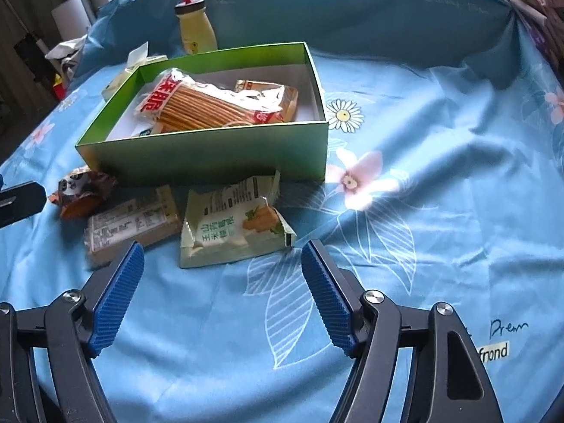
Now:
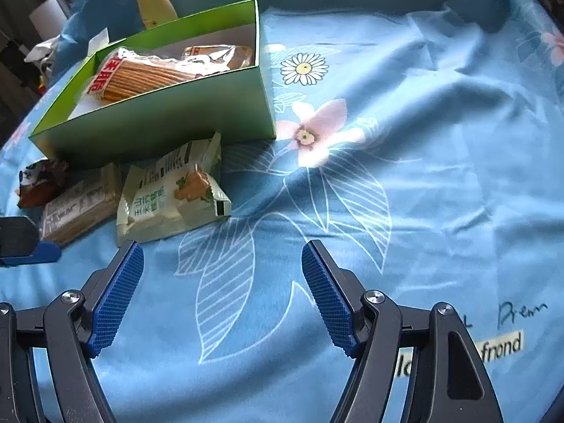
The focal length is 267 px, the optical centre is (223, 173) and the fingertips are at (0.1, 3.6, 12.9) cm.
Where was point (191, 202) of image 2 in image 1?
[260, 233]
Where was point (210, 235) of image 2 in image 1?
[277, 262]
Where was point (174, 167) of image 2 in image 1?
[244, 200]
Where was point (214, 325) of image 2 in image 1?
[283, 337]
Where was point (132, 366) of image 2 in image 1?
[204, 376]
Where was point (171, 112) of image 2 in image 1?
[234, 147]
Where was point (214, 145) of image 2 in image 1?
[276, 182]
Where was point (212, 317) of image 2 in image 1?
[280, 331]
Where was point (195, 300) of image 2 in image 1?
[265, 317]
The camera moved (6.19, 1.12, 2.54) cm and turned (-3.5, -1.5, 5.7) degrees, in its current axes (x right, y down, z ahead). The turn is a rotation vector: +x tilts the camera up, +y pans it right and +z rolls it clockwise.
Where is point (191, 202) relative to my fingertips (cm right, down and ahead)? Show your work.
Same point in image 1: (260, 233)
Lens distortion: small
With the camera's turn undone = (260, 233) rotated by (3.5, 1.5, -5.7) degrees = (272, 212)
Disparity in x = 272 - 191 = 81 px
Pixels from centre = 272 - 223 = 49 px
Depth = (focal length × move right - pixels from centre × move ahead) / disparity = (267 × 6.19 - 49 × 2.54) / 81 = (1652.73 - 124.46) / 81 = 1528.27 / 81 = 18.9 cm
Right of the camera = (x - centre x) × depth / focal length = (191 - 223) × 18.9 / 267 = -2.3 cm
Down from the camera = (y - centre y) × depth / focal length = (202 - 173) × 18.9 / 267 = 2.1 cm
Offset = (right, down, depth) - fingertips = (-2.3, 2.1, 18.9) - (0.1, 3.6, 12.9) = (-2.4, -1.5, 6.0) cm
Would the fingertips close on that exact spot? no
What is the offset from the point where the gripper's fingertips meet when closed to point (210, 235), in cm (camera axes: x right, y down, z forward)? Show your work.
Same point in image 1: (277, 262)
Lens distortion: small
With the camera's turn undone = (277, 262) rotated by (3.5, 1.5, -5.7) degrees = (291, 239)
Disparity in x = 291 - 210 = 81 px
Pixels from centre = 291 - 223 = 68 px
Depth = (focal length × move right - pixels from centre × move ahead) / disparity = (267 × 6.19 - 68 × 2.54) / 81 = (1652.73 - 172.72) / 81 = 1480.01 / 81 = 18.3 cm
Right of the camera = (x - centre x) × depth / focal length = (210 - 223) × 18.3 / 267 = -0.9 cm
Down from the camera = (y - centre y) × depth / focal length = (235 - 173) × 18.3 / 267 = 4.2 cm
Offset = (right, down, depth) - fingertips = (-0.9, 4.2, 18.3) - (0.1, 3.6, 12.9) = (-1.0, 0.6, 5.4) cm
Would the fingertips close on that exact spot? no
